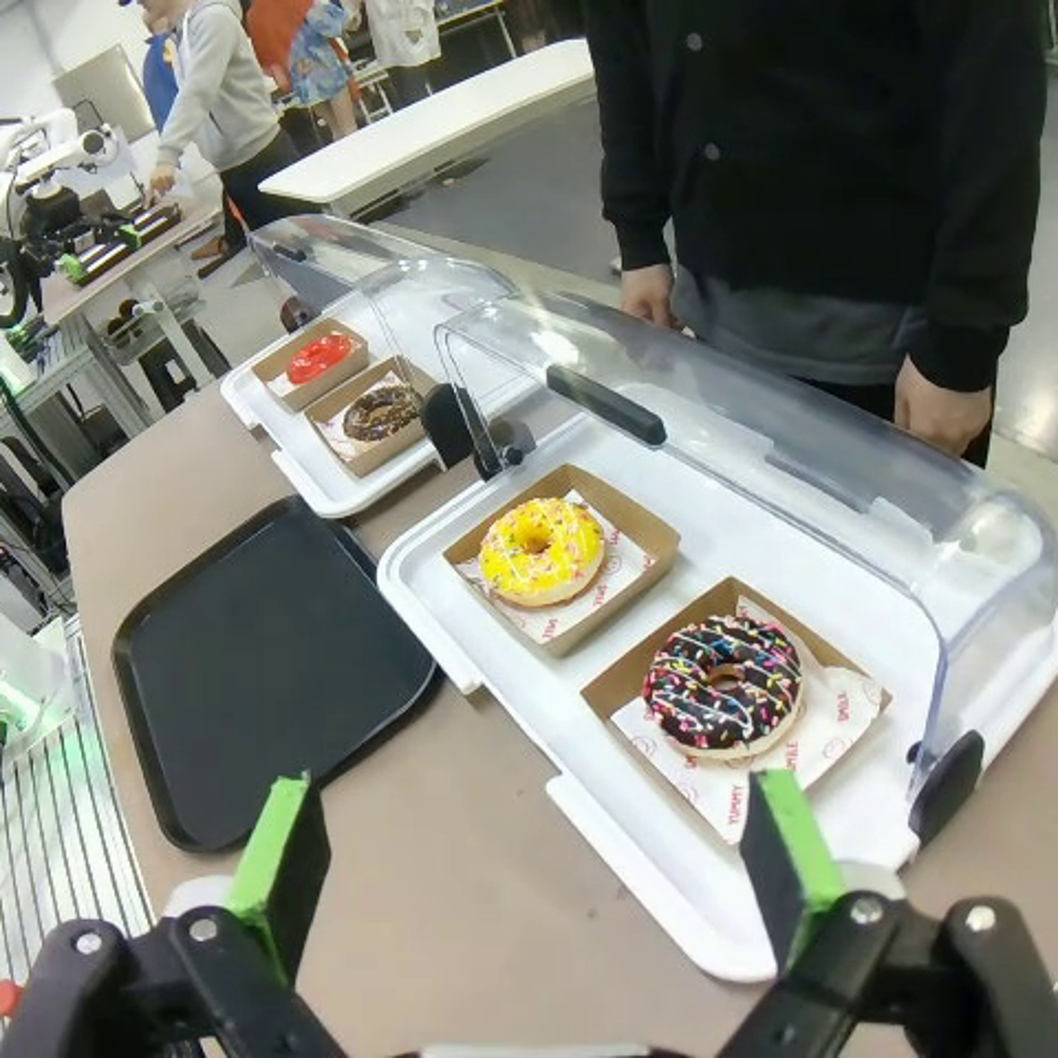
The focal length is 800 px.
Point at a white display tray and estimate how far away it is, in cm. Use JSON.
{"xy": [662, 849], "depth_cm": 42.3}
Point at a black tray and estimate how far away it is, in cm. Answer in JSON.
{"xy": [265, 662], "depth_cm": 65.6}
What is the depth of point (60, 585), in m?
2.307
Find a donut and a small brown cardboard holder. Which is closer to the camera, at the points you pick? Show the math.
Donut: pixel (719, 693), depth ≈ 43.5 cm
Small brown cardboard holder: pixel (651, 541), depth ≈ 56.8 cm
Comparison: 43.5 < 56.8
Answer: donut
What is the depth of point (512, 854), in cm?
45.8
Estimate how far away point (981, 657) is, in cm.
30.8
